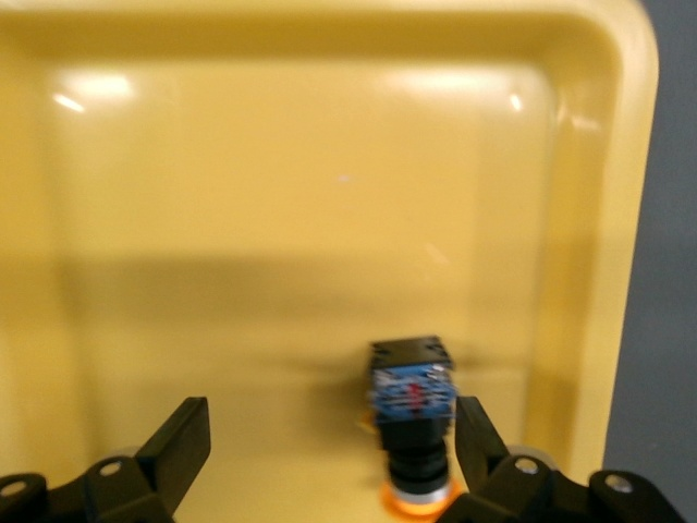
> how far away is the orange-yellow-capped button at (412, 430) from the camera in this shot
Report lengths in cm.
Around 17.3 centimetres.
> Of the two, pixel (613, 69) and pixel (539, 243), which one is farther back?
I think pixel (539, 243).
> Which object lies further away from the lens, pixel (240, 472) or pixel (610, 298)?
pixel (240, 472)
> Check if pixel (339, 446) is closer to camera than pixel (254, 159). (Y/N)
N.
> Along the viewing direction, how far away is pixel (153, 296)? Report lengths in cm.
Maybe 19.3 centimetres.
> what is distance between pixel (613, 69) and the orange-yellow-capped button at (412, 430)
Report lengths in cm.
Just about 15.9 centimetres.
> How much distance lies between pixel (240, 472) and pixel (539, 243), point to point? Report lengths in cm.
Close to 18.5 centimetres.
